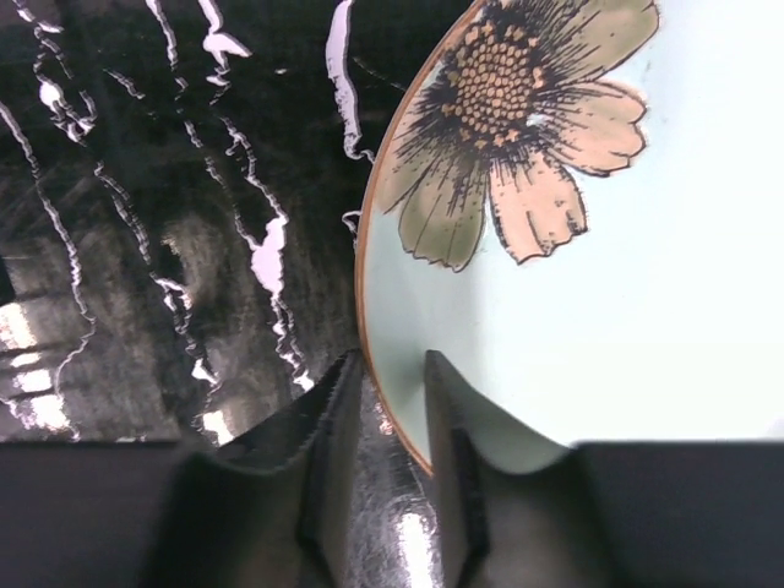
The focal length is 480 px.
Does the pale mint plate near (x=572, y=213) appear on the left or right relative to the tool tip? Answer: Right
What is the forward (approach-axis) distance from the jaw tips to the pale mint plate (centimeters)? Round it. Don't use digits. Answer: Five centimetres
